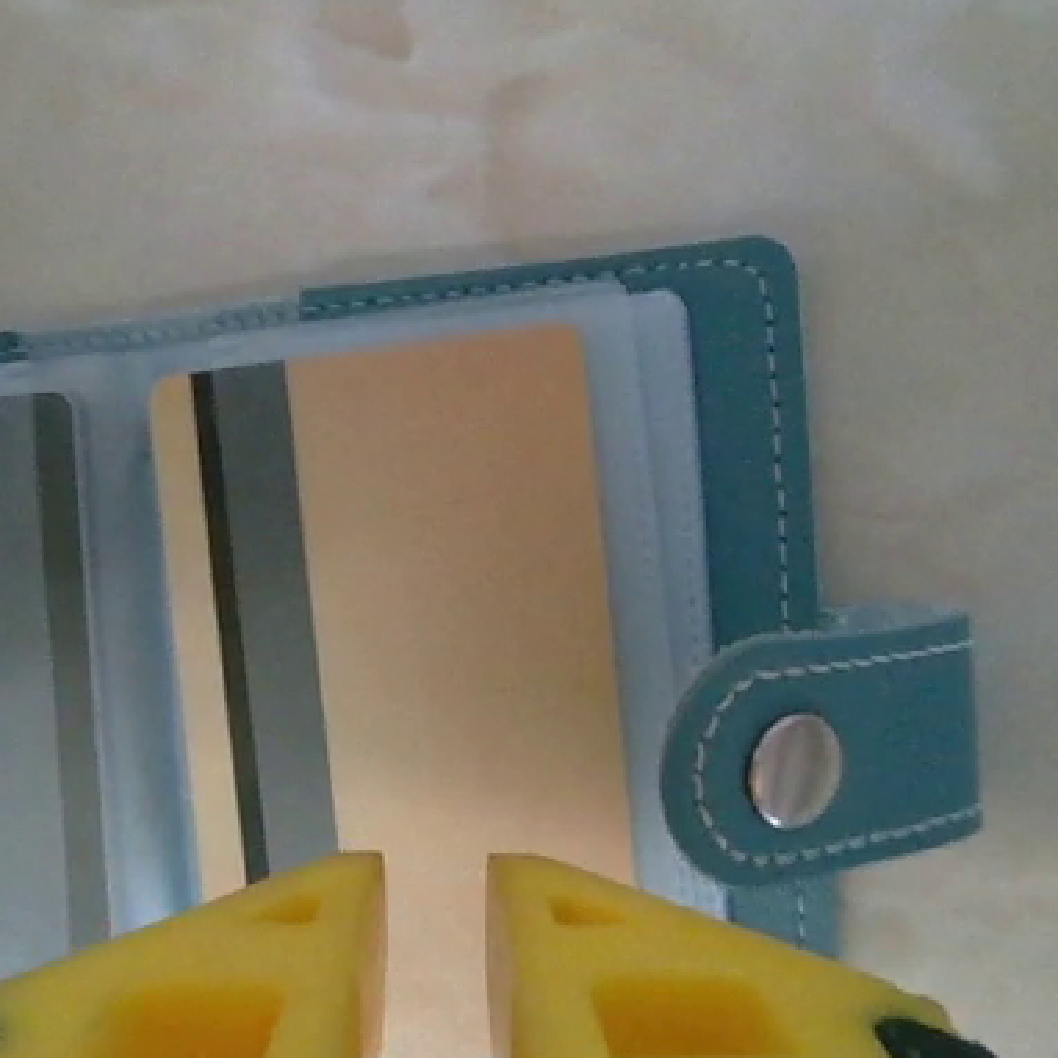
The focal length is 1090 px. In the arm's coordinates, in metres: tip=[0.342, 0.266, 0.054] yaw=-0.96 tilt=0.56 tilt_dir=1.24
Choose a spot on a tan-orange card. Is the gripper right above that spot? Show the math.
Tan-orange card: at (461, 594)
Where the gripper would land: (541, 799)
Gap right in the picture ~ -0.009 m
Gap up in the picture ~ 0.024 m
Picture right, in the arm's axes = (cos(yaw), sin(yaw)) = (cos(-0.96), sin(-0.96)) = (0.574, -0.819)
Picture up, in the arm's axes = (-sin(yaw), cos(yaw)) = (0.819, 0.574)
Move = gap right * picture right + gap up * picture up = -0.009 * (0.574, -0.819) + 0.024 * (0.819, 0.574) = (0.014, 0.021) m
Goal = tip + move = (0.342, 0.266) + (0.014, 0.021) = (0.356, 0.287) m
Length of the move = sqrt(0.014**2 + 0.021**2) = 0.025 m
Lined up (within 0.02 m)? 0.025 >= 0.02, so no
